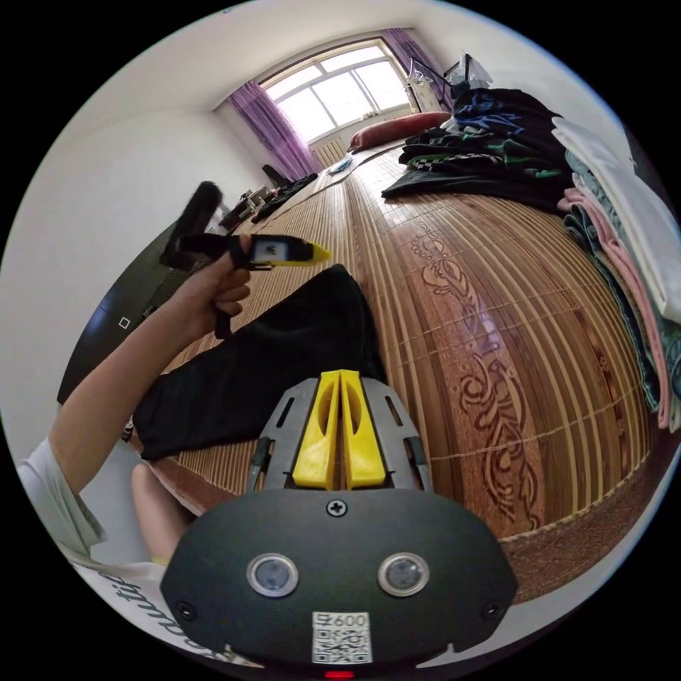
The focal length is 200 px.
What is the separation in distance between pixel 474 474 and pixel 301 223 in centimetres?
85.6

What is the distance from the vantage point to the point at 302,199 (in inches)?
37.26

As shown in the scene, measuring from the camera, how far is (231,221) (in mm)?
2311

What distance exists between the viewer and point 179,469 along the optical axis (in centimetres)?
35.6

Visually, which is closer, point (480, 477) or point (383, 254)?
point (480, 477)

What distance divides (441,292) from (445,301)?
0.014 meters

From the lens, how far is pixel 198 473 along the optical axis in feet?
1.037

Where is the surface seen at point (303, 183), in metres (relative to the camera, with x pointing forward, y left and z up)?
(1.332, 0.279, 1.394)

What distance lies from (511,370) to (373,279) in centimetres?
22.3

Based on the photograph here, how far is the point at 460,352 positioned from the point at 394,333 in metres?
0.078

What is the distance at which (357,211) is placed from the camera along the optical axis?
471 mm

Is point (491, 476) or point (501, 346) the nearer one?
point (491, 476)

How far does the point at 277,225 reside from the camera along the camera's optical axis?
2.825 ft

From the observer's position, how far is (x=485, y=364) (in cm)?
14.7

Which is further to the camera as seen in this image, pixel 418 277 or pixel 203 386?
pixel 203 386

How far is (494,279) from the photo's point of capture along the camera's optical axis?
6.82 inches

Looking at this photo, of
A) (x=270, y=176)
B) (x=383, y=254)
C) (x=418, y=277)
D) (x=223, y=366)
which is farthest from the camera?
(x=270, y=176)

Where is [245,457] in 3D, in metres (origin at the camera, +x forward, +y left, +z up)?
(0.272, 0.145, -0.171)

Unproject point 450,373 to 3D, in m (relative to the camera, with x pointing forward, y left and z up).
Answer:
(0.164, -0.103, -0.022)

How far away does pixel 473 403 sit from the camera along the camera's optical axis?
0.140 m

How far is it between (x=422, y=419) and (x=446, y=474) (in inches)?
2.03

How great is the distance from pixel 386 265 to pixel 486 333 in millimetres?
185

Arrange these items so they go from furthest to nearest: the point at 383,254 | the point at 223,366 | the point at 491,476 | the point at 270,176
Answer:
the point at 270,176, the point at 223,366, the point at 383,254, the point at 491,476
